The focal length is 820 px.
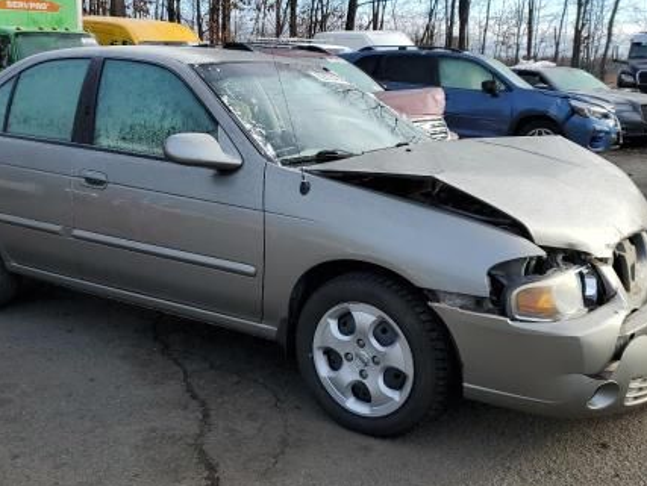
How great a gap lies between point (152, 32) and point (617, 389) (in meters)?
13.9

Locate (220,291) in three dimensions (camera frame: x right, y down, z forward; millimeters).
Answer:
(-482, 226, 3799)

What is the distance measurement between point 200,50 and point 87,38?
424 inches

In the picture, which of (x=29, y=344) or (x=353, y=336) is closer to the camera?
(x=353, y=336)

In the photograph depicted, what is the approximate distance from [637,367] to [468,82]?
998 centimetres

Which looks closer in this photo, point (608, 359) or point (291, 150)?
point (608, 359)

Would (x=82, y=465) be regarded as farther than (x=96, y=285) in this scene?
No

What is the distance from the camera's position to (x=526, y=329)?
9.86ft

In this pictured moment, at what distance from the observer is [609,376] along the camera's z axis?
3.08 meters

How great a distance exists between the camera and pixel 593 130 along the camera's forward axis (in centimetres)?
1223

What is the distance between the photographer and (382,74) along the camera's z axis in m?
13.0

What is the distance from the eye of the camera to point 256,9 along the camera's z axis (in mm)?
30050

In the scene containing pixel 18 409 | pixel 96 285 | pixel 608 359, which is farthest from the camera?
pixel 96 285

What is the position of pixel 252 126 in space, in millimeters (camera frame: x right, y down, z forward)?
(-334, -545, 3815)

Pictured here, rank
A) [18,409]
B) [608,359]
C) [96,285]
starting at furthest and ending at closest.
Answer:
[96,285]
[18,409]
[608,359]

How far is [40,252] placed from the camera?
4517 mm

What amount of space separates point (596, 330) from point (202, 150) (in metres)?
1.78

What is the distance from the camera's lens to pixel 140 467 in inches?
125

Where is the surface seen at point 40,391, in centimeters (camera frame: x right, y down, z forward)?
(-135, 71, 385)

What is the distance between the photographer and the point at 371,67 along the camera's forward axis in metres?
13.1

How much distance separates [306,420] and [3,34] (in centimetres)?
1246

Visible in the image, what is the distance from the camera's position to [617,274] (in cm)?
341

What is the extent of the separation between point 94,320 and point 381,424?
2.21 meters
